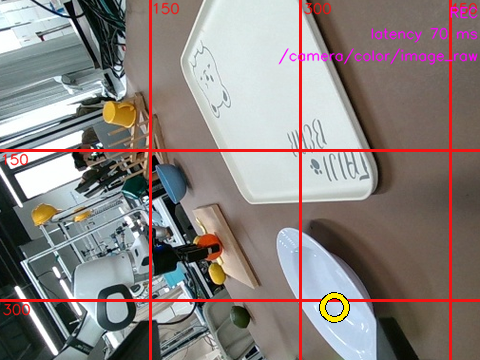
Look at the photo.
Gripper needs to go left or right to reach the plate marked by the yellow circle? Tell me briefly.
Going by the photo, right.

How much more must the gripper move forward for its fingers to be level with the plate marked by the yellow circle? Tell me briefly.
Something like 35.4 cm.

